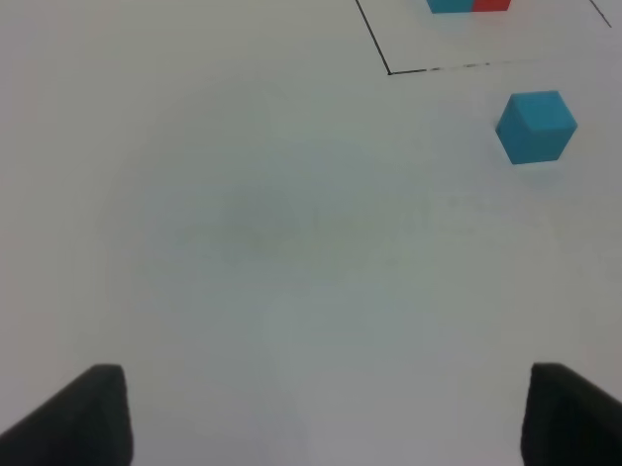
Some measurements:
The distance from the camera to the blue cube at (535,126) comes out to 17.4 inches.
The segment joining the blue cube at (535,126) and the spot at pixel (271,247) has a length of 8.4 inches.
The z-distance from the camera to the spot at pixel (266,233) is 16.0 inches.
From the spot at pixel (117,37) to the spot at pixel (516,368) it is 15.7 inches.
